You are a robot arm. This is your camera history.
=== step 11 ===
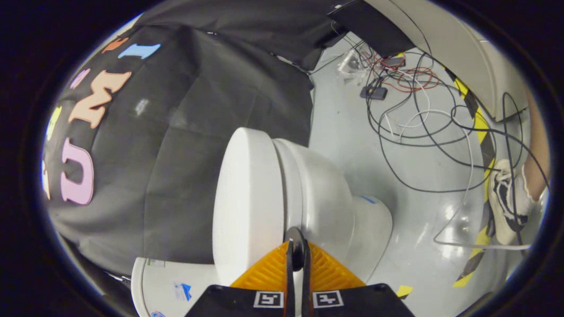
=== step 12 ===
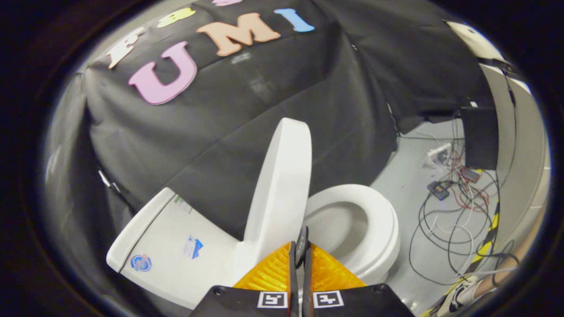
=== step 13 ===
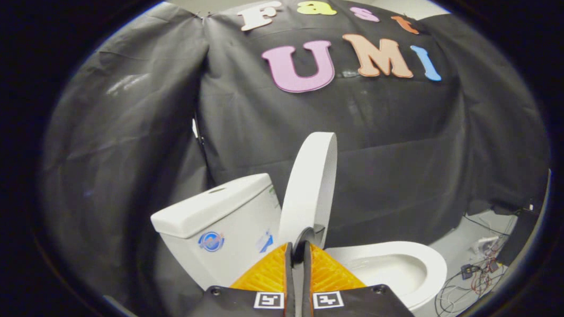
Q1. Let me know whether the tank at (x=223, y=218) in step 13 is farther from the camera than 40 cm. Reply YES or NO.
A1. NO

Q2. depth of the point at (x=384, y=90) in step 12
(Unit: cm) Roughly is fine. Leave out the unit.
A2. 102

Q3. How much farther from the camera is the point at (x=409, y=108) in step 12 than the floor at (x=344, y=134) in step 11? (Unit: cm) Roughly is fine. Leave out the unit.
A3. 37

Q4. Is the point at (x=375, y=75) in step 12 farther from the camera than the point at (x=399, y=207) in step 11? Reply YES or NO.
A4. YES

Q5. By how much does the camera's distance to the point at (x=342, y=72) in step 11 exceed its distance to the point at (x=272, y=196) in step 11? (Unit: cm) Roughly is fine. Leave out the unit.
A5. 52

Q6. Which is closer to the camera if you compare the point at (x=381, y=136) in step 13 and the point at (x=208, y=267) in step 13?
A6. point at (x=208, y=267) in step 13

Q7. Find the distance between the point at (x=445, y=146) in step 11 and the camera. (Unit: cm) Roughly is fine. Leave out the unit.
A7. 26

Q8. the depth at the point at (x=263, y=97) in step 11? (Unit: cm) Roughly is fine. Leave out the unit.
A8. 85

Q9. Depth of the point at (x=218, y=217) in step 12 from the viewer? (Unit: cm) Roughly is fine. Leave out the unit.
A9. 69

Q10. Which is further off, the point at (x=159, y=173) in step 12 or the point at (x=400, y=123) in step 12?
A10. point at (x=400, y=123) in step 12

